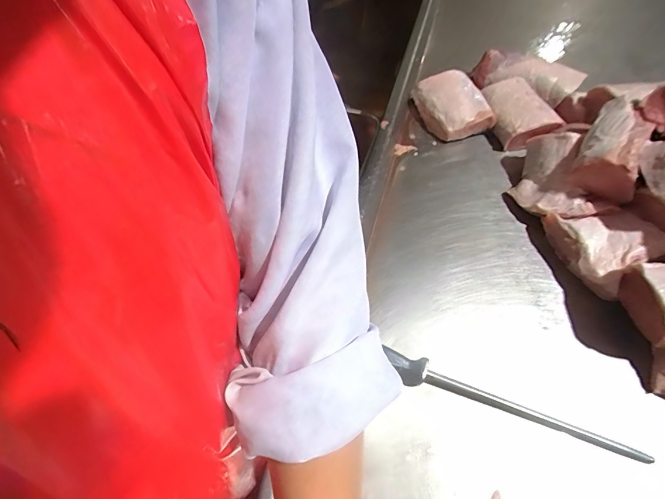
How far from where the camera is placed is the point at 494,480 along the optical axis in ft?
1.565

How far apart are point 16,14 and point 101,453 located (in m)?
0.186

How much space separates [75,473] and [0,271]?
0.102m

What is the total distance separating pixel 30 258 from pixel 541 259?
0.695 m

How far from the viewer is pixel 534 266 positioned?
2.099 ft

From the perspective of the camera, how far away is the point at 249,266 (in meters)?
0.248

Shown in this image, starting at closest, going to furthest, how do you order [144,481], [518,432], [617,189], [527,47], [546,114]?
[144,481] → [518,432] → [617,189] → [546,114] → [527,47]

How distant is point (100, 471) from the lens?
0.602ft

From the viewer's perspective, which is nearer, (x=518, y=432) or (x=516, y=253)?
(x=518, y=432)

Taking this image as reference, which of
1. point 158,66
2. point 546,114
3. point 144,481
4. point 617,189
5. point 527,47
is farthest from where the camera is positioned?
point 527,47

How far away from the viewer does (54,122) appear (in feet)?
0.441

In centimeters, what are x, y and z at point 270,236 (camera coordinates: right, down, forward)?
(-3.9, -0.8, 23.2)

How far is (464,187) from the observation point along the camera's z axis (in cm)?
72.2

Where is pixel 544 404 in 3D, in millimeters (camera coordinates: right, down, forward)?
(292, 212, 512)

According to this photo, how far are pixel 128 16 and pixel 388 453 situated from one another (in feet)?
1.753

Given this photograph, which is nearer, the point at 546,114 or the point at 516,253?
the point at 516,253

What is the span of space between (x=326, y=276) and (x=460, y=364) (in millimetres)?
367

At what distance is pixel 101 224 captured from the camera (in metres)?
0.156

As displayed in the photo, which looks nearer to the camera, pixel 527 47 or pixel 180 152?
pixel 180 152

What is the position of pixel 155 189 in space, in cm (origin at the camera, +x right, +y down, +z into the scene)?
(-7.9, -2.7, 16.6)

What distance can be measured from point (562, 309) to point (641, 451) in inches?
8.13

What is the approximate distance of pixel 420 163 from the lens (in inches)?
29.39

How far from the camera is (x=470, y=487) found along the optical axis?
1.565ft
